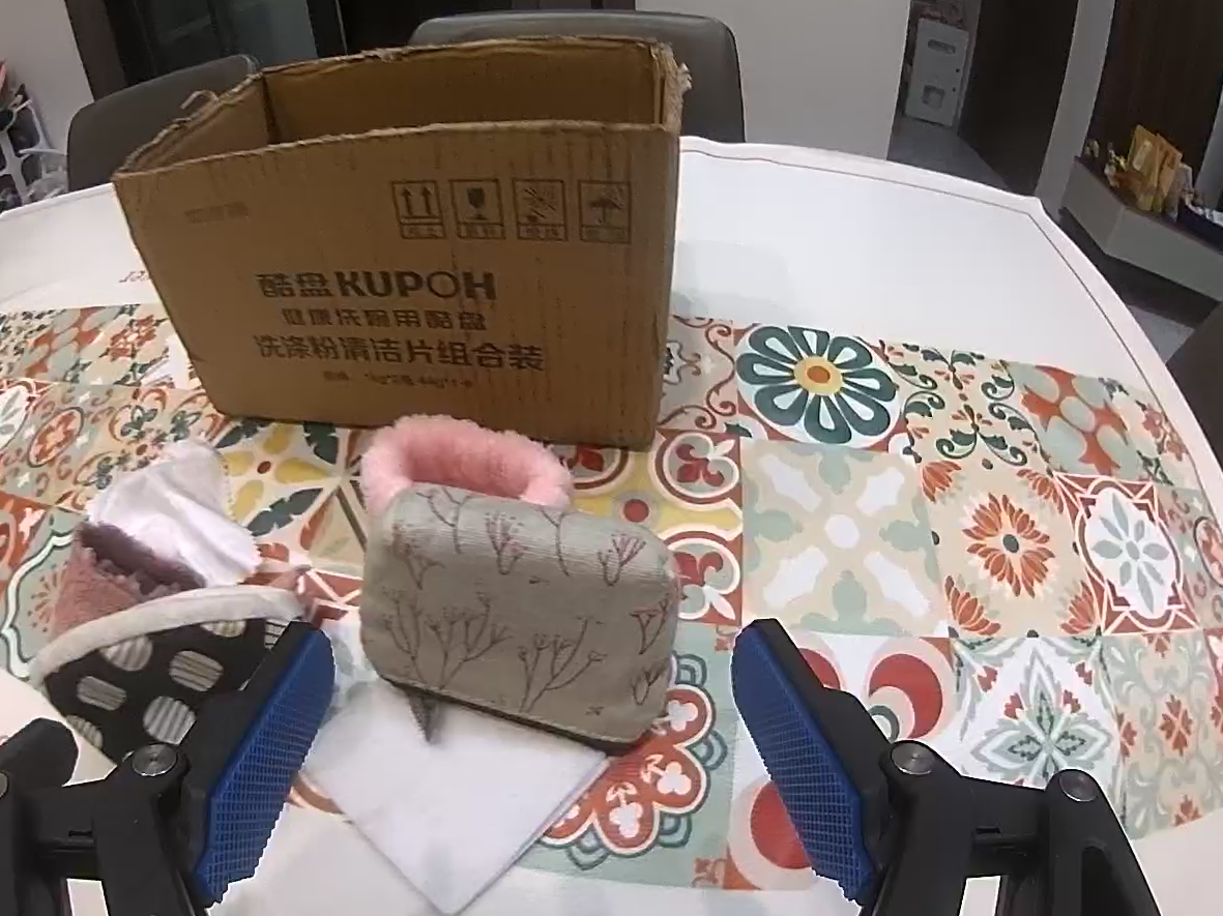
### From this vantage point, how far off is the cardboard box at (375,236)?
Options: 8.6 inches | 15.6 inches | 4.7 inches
8.6 inches

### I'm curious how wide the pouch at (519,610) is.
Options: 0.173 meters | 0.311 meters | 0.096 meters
0.096 meters

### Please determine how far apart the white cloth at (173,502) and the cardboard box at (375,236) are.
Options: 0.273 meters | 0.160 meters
0.160 meters

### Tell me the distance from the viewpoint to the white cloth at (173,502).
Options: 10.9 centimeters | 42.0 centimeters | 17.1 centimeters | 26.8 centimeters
26.8 centimeters

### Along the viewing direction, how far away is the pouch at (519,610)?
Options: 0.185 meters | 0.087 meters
0.185 meters

